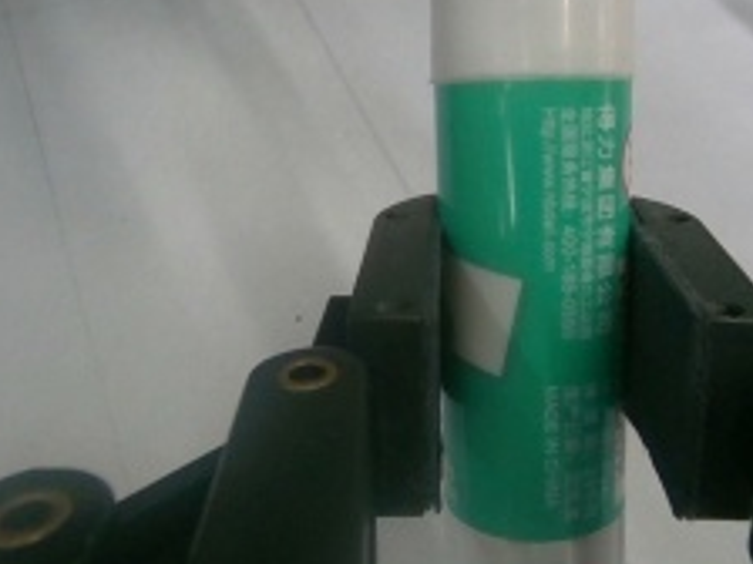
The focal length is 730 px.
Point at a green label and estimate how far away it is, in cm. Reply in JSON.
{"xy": [532, 135], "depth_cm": 8.7}
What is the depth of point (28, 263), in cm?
19.3
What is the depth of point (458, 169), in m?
0.092
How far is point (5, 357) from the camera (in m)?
0.178
